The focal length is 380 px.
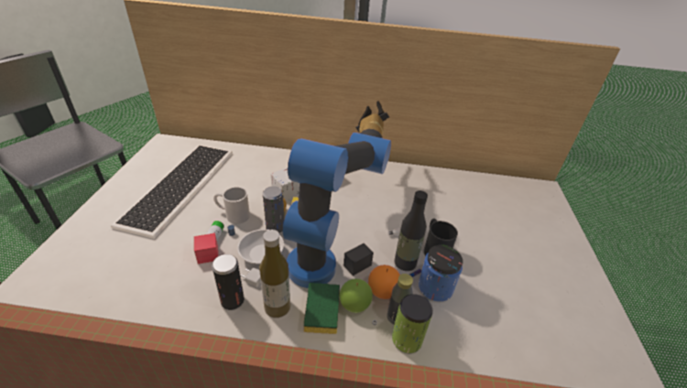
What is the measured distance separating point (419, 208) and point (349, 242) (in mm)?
262

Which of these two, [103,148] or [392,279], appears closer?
[392,279]

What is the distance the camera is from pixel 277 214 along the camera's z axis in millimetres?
1005

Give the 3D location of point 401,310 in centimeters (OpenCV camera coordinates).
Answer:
(11.4, 22.9, 74.7)

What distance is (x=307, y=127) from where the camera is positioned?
136.1 cm

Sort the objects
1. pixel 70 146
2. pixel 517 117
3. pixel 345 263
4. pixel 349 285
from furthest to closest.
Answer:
pixel 70 146 → pixel 517 117 → pixel 345 263 → pixel 349 285

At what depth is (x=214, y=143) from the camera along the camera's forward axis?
1.391 m

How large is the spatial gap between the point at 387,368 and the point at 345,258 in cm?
64.4

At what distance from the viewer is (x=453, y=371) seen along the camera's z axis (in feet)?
1.013

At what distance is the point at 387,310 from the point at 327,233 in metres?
0.228

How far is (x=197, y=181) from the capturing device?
118.6cm

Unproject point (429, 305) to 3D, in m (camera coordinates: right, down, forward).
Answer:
(0.170, 0.221, 0.757)

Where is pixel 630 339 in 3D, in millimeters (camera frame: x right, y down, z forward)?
(651, 329, 859)

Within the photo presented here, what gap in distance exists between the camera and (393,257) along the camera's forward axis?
1.010 meters

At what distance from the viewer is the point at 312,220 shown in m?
0.821

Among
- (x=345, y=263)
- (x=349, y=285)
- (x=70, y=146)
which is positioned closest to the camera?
(x=349, y=285)

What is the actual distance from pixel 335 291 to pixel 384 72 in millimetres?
703

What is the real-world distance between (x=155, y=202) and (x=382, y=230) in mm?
658

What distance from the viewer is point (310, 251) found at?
0.870m

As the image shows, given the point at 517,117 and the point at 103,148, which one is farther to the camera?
the point at 103,148

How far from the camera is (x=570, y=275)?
99.4 cm

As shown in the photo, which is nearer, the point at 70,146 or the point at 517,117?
the point at 517,117

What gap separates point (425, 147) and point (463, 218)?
32.1cm
